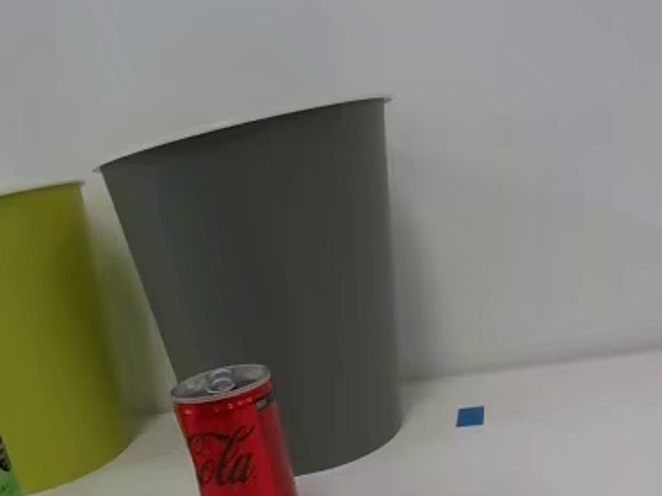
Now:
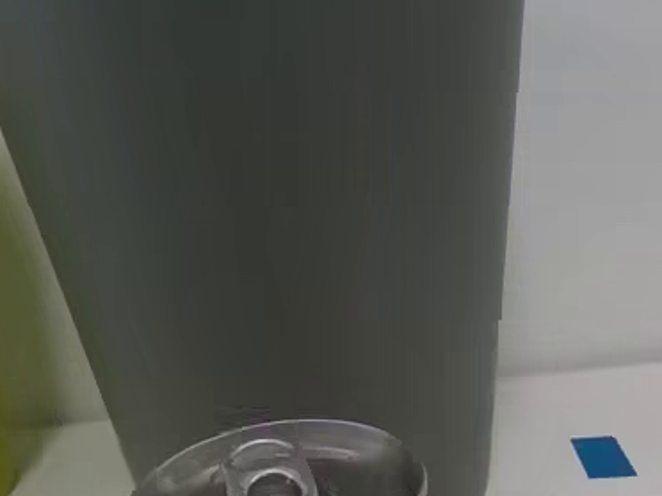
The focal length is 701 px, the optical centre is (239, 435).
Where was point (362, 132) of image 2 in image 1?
[286, 247]
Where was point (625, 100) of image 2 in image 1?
[496, 203]
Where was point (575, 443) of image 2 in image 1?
[461, 410]
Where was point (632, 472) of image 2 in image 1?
[482, 424]
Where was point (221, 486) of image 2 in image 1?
[204, 384]
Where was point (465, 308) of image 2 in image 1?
[355, 327]
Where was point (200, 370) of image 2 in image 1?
[221, 359]
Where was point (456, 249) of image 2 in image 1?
[345, 298]
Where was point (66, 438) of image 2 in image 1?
[161, 420]
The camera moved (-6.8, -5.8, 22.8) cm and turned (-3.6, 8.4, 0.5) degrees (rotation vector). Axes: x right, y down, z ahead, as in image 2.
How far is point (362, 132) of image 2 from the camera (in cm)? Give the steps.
Same point in image 1: (286, 247)
Lens distortion: small
Without the rotation = (286, 247) rotated by (3.6, -8.4, -0.5) degrees = (181, 199)
Disparity in x = 181 − 362 = -181 px
Pixels from centre = 181 − 239 = -58 px
Depth = (focal length × move right − pixels from centre × move ahead) / disparity = (701 × (-6.8) − (-58) × 22.8) / (-181) = (-4766.8 − (-1322.4)) / (-181) = -3444.4 / (-181) = 19.0 cm
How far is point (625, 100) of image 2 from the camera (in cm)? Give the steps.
Same point in image 1: (496, 203)
Lens distortion: small
Without the rotation = (496, 203) rotated by (3.6, -8.4, -0.5) degrees = (387, 162)
Disparity in x = 387 − 625 = -238 px
Pixels from centre = 387 − 239 = 148 px
Depth = (focal length × move right − pixels from centre × move ahead) / disparity = (701 × (-6.8) − 148 × 22.8) / (-238) = (-4766.8 − 3374.4) / (-238) = -8141.2 / (-238) = 34.2 cm
